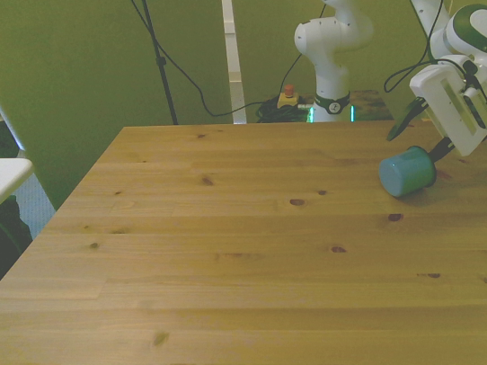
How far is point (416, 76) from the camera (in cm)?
66.8
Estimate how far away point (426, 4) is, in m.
0.797
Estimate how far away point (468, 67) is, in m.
0.648
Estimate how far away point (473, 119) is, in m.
0.696
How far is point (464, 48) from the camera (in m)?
0.689
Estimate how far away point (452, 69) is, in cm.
64.9
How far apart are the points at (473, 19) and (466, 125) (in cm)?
19.8
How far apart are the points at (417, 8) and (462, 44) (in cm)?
17.4
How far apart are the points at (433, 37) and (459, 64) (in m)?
0.179
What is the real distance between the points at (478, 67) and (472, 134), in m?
0.130
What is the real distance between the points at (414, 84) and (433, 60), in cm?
18.2
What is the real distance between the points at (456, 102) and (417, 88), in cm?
8.1
